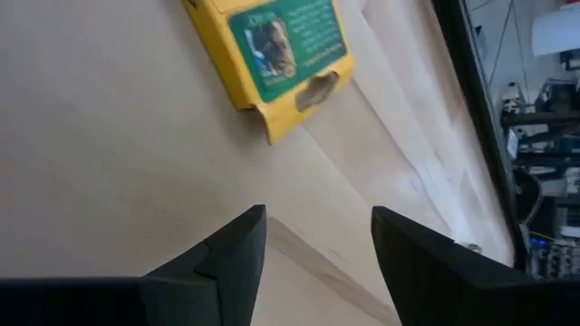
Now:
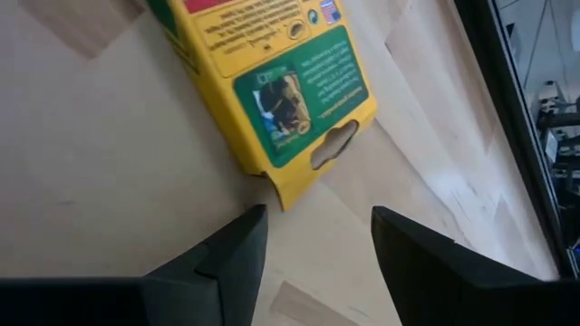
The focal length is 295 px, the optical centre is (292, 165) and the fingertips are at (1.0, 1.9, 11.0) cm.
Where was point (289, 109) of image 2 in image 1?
[277, 52]
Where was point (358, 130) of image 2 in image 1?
[338, 83]
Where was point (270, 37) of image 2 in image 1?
out of view
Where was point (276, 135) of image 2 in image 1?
[265, 73]
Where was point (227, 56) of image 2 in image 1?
out of view
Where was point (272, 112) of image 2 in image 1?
[262, 52]
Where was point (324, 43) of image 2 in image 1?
out of view
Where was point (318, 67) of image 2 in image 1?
[303, 19]
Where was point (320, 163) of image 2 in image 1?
[303, 107]
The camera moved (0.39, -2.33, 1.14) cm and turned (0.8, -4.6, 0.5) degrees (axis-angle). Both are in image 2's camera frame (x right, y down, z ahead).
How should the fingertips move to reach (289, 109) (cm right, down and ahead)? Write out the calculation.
In image 1: (277, 52)
Lens distortion: small
With the camera's turn undone = (277, 52) rotated by (-0.8, 4.6, -0.5) degrees = (300, 57)
Parallax in y = 57 − 109 = -52 px
Pixels from centre = 57 − 165 = -108 px
Depth = (focal length × move down − pixels from centre × move ahead) ÷ parallax = (295 × (-2.33) − (-108) × 1.14) ÷ (-52) = (-687.35 − (-123.12)) ÷ (-52) = -564.23 ÷ (-52) = 10.9 cm
Right of the camera = (x − centre x) × depth ÷ focal length = (289 − 292) × 10.9 ÷ 295 = -0.1 cm
Down from the camera = (y − centre y) × depth ÷ focal length = (109 − 165) × 10.9 ÷ 295 = -2.1 cm
From the fingertips = (right, down, depth) − fingertips = (-0.1, -2.1, 10.9) − (1.0, 1.9, 11.0) = (-1.1, -4.0, -0.1) cm
If I closed now, would that point be between the fingertips? no
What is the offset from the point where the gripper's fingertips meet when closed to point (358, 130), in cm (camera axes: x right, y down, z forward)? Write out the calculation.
In image 1: (338, 83)
Lens distortion: small
With the camera's turn undone = (338, 83) rotated by (-0.8, 4.6, -0.5) degrees = (362, 86)
Parallax in y = 86 − 130 = -44 px
Pixels from centre = 86 − 165 = -79 px
Depth = (focal length × move down − pixels from centre × move ahead) ÷ parallax = (295 × (-2.33) − (-79) × 1.14) ÷ (-44) = (-687.35 − (-90.06)) ÷ (-44) = -597.29 ÷ (-44) = 13.6 cm
Right of the camera = (x − centre x) × depth ÷ focal length = (358 − 292) × 13.6 ÷ 295 = 3.0 cm
Down from the camera = (y − centre y) × depth ÷ focal length = (130 − 165) × 13.6 ÷ 295 = -1.6 cm
From the fingertips = (right, down, depth) − fingertips = (3.0, -1.6, 13.6) − (1.0, 1.9, 11.0) = (2.0, -3.5, 2.6) cm
If I closed now, would that point be between the fingertips? no
